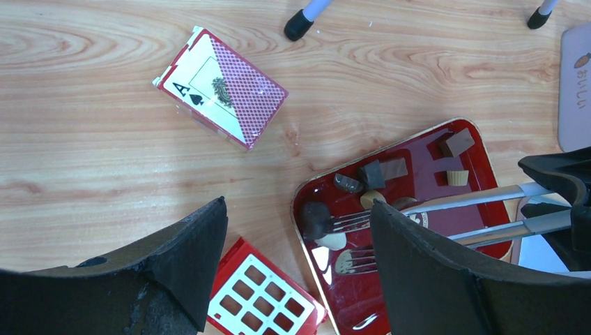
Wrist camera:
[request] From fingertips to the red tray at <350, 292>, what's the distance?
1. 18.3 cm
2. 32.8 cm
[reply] 1
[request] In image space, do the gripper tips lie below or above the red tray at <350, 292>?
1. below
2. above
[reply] 2
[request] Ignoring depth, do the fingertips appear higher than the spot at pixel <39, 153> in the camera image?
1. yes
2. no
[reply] 2
